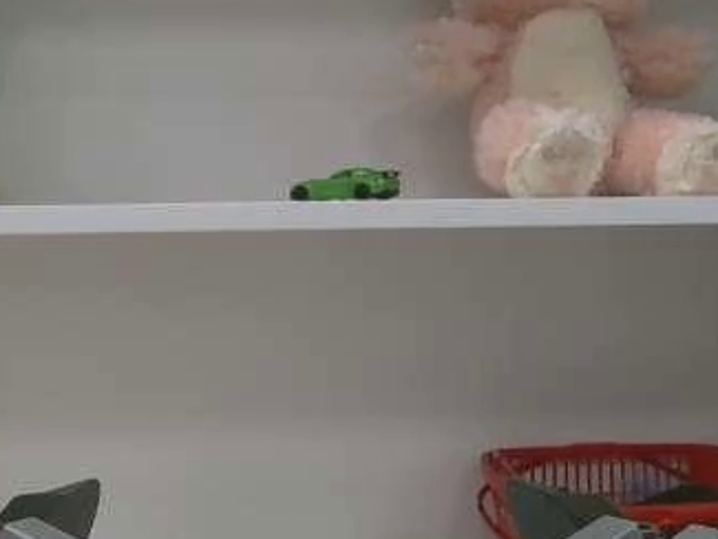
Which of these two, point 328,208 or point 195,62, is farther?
point 195,62

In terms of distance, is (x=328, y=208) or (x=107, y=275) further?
(x=107, y=275)

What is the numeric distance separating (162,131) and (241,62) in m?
0.094

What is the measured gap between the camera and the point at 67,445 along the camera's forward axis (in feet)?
2.548

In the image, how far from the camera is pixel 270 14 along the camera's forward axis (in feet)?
2.565

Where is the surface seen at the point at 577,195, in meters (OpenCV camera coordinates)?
(0.150, -0.051, 0.628)

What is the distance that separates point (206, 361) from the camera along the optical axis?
0.792 meters

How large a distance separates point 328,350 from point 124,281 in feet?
0.647

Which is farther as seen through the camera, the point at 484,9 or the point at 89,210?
the point at 484,9

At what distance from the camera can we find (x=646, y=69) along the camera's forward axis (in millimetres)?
731

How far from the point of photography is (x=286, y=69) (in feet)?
2.581

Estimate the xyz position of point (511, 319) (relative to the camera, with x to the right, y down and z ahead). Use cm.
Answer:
(14.0, 4.7, 83.3)

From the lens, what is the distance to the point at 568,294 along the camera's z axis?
0.840 m

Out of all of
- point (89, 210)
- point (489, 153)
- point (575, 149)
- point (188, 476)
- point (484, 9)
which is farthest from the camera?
point (188, 476)

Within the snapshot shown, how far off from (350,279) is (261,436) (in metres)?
0.168

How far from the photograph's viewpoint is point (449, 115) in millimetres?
811

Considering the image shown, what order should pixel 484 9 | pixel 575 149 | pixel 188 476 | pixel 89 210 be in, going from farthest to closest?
pixel 188 476 → pixel 484 9 → pixel 575 149 → pixel 89 210

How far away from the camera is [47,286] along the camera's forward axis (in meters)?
0.766

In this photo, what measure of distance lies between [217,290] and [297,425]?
146mm

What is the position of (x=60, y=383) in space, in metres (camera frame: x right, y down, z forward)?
(-0.274, 0.105, 0.773)

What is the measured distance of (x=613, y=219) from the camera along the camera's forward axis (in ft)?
1.940

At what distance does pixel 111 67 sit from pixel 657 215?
0.471m

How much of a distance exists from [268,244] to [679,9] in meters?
0.431
